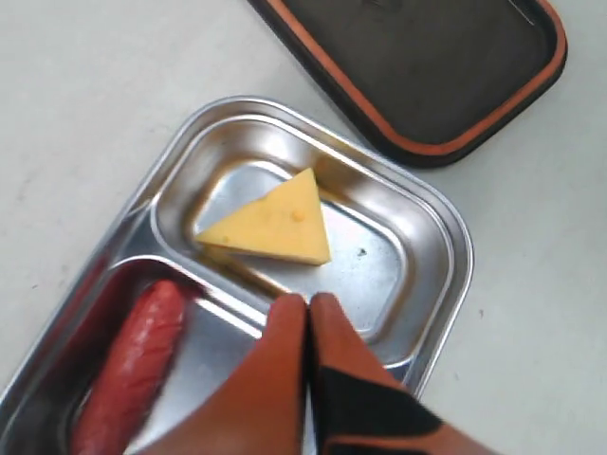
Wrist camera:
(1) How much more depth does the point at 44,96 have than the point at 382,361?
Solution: 0.057 m.
